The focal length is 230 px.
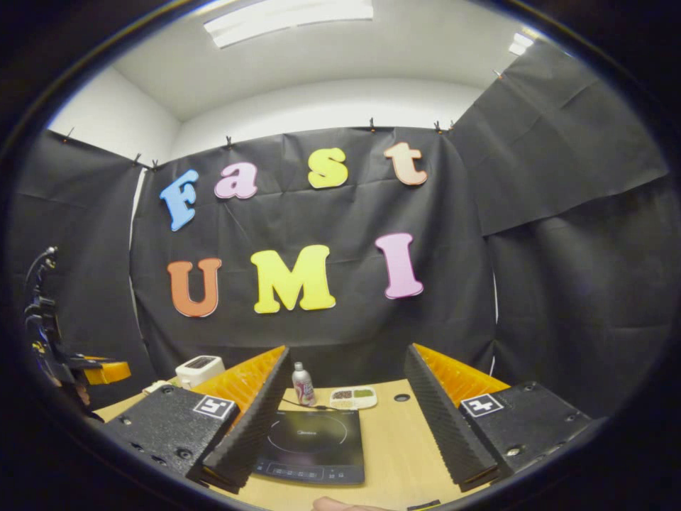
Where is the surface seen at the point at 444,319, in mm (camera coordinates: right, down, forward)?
(463, 319, 899)

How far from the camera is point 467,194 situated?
101.0 cm

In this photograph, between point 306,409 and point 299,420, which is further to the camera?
point 306,409

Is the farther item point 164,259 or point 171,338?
point 164,259

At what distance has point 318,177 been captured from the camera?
111.7 cm

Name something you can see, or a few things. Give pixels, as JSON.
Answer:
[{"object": "induction cooktop", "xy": [309, 443]}]

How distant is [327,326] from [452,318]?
1.843 feet

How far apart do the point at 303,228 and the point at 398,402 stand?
3.020 feet

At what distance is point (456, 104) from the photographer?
1885 millimetres

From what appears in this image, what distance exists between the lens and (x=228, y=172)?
1104 millimetres

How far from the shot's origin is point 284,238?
41.30 inches

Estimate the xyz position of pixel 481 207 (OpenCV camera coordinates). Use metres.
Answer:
(0.695, -0.274, 0.945)

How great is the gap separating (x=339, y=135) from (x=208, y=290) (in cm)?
119.5

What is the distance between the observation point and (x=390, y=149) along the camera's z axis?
3.717ft

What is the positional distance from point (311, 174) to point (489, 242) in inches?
38.46

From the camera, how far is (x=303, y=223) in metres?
1.064

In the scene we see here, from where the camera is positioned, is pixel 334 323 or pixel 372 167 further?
pixel 372 167

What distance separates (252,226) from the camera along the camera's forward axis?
1.047 m
